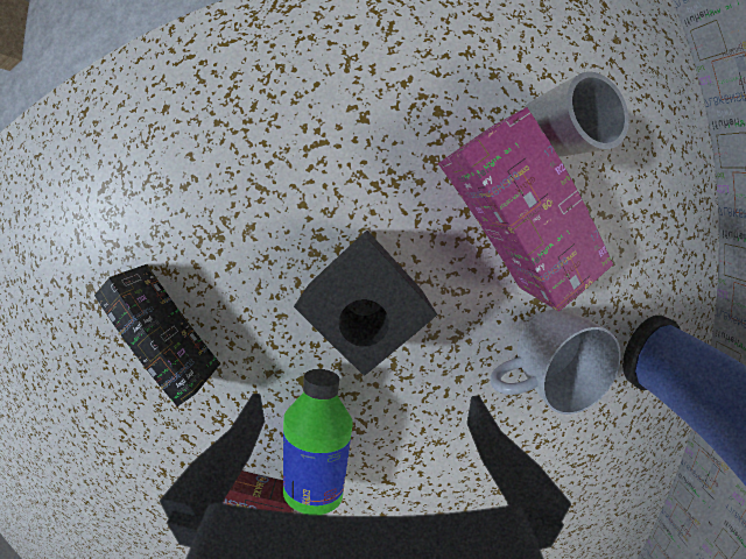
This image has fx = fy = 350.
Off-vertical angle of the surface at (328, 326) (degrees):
90
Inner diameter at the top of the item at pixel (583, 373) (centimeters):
7.8
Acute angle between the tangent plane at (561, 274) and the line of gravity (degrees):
90
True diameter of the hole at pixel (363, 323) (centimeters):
3.4
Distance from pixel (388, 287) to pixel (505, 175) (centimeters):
10.6
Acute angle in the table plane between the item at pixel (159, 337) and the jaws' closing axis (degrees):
54
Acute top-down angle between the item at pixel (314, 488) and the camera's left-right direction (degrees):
82
